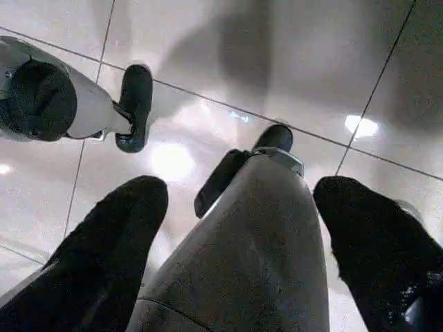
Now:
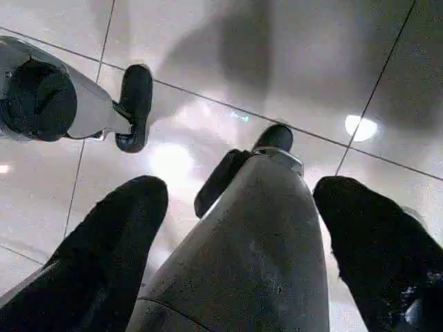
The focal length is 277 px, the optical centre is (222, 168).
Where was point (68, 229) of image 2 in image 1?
[69, 228]
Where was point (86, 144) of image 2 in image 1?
[86, 144]
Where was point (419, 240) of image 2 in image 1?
on the gripper
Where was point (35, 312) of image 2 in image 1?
on the gripper
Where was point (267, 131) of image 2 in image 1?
[267, 131]
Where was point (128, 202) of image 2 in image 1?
on the gripper
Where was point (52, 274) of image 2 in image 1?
on the gripper
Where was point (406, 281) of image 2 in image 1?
on the gripper
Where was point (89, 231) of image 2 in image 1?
on the gripper
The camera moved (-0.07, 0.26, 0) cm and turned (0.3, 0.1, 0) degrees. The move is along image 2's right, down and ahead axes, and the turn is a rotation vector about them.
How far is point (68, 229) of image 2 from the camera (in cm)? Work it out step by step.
In image 1: (69, 228)
Lens distortion: small
Without the rotation = (69, 228) rotated by (-0.3, -0.1, 0) degrees = (68, 230)
Parallax in y = 230 - 229 = 1 px, too small to triangulate
Depth by eye ≈ 61.0 cm
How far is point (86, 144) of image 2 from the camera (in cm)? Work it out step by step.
In image 1: (86, 144)
Lens distortion: small
Without the rotation = (86, 144) rotated by (-0.3, -0.1, 0) degrees = (85, 145)
Parallax in x = 85 - 86 = -1 px, too small to triangulate
Depth by eye ≈ 55.3 cm
